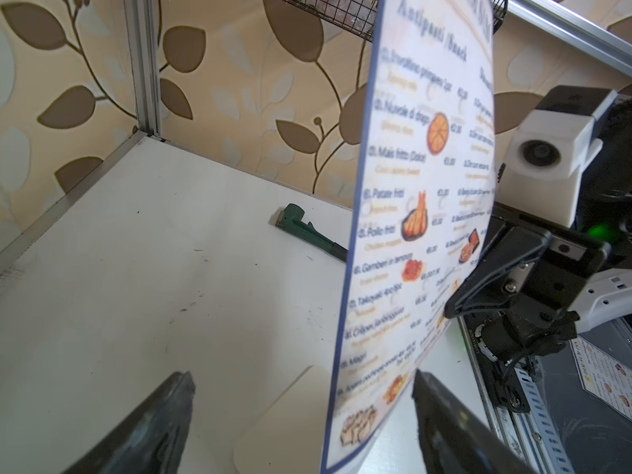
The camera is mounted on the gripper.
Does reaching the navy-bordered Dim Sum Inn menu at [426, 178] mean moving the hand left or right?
right

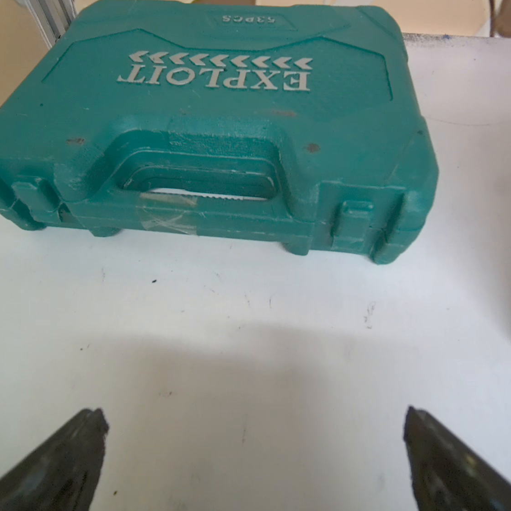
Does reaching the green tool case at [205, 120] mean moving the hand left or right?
left

